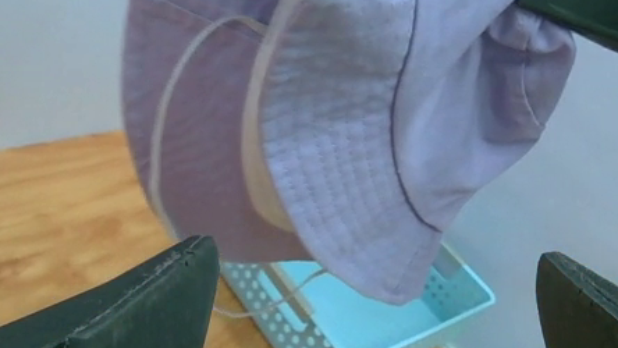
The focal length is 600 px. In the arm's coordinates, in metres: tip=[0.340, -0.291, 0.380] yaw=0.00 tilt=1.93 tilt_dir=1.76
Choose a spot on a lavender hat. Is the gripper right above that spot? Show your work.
Lavender hat: at (344, 78)
Going straight down, the gripper lands: below the image
Offset right in the image: about -0.022 m
Offset up in the image: about 0.066 m
Image right, in the arm's axes = (cos(yaw), sin(yaw)) = (cos(0.00), sin(0.00)) = (1.000, 0.000)
Image up, in the arm's axes = (-sin(yaw), cos(yaw)) = (0.000, 1.000)
Move = offset right * image right + offset up * image up = -0.022 * (1.000, 0.000) + 0.066 * (0.000, 1.000) = (-0.022, 0.066) m
Target = tip + move = (0.340, -0.291) + (-0.022, 0.066) = (0.318, -0.225) m
Length of the move = sqrt((-0.022)^2 + 0.066^2) = 0.070 m
Lined up (within 0.02 m)? 0.070 >= 0.02, so no
